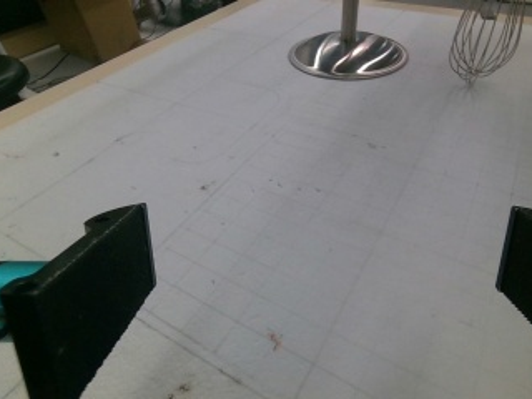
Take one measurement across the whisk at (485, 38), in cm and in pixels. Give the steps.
Real size ≈ 8.1 cm
Endpoints: (456, 31), (516, 46)
Apparent size = √((516 - 456)² + (46 - 31)²) = 62 px
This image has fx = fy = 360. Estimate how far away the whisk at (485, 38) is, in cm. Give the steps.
Distance from the camera = focal length × real size / apparent size = 360 × 8.1 / 62 = 47.0 cm
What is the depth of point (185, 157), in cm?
31.5
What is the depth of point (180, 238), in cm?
24.7
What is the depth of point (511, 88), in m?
0.383
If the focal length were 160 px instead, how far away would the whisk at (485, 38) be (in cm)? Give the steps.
Distance from the camera = focal length × real size / apparent size = 160 × 8.1 / 62 = 20.9 cm
